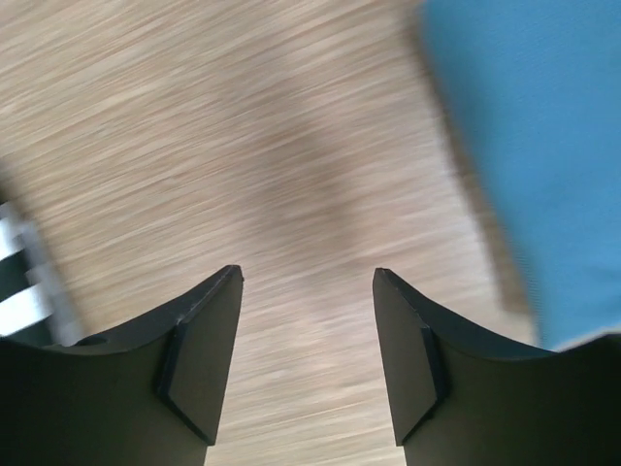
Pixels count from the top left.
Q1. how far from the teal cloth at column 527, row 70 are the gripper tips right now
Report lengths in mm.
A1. 118

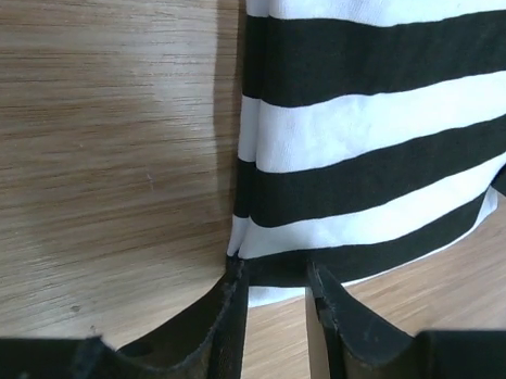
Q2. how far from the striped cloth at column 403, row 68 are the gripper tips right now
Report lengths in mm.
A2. 76

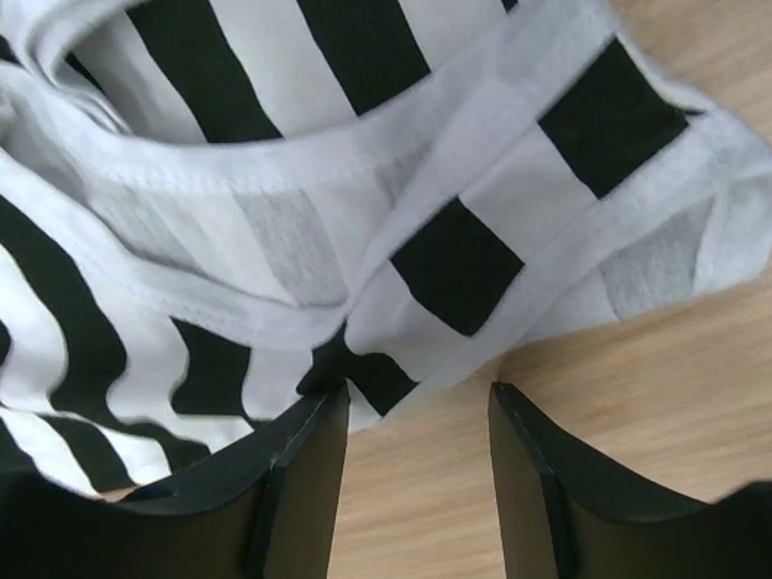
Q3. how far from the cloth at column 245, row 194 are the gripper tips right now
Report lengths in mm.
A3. 68

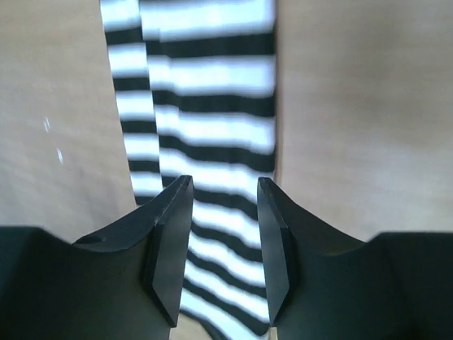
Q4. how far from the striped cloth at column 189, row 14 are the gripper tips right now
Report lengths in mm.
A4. 129

